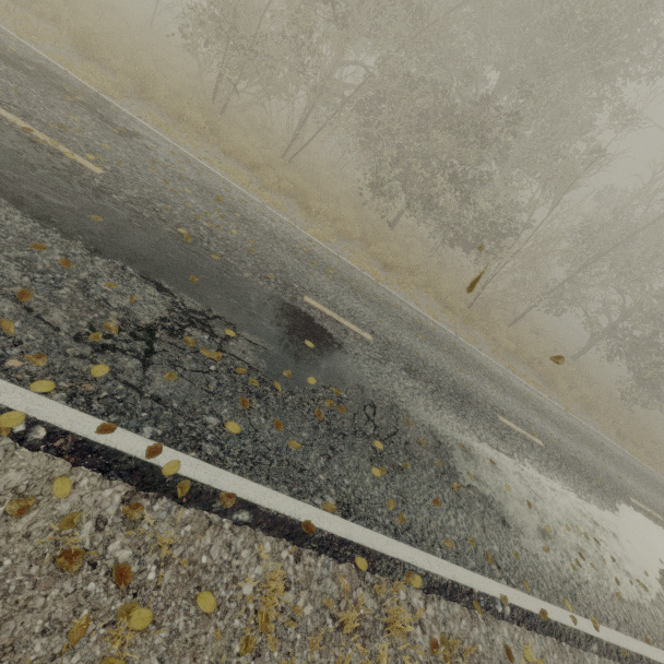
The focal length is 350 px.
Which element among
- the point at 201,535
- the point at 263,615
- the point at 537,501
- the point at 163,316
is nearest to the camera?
the point at 263,615

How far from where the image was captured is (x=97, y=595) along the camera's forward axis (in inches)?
84.8

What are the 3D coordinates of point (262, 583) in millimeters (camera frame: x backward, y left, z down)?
(-2664, 531, 1925)

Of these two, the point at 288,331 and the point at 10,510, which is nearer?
the point at 10,510

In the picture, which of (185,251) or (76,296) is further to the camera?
(185,251)

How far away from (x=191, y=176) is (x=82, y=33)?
6.64 m

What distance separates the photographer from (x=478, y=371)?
358 inches

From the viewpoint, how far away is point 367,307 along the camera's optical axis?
762 centimetres

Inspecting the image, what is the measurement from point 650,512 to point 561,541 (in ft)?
20.1

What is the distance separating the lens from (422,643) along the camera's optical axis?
3169 mm

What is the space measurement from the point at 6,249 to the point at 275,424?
120 inches

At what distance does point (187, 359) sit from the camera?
3.62 m

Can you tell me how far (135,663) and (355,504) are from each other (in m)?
2.13

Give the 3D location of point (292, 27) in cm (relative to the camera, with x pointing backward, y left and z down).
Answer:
(-1272, 145, -1104)

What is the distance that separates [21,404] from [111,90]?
8.93 m

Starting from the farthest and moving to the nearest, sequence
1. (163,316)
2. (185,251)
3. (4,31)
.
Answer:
1. (4,31)
2. (185,251)
3. (163,316)

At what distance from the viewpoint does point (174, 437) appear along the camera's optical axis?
299 cm

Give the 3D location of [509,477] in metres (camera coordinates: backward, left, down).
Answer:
(-5.94, -3.01, 2.48)

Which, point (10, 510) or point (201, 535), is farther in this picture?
point (201, 535)

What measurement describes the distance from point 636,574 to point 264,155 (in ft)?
48.2

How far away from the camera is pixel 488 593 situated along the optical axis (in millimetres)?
3914

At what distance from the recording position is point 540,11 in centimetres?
1200

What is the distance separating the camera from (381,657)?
2801mm
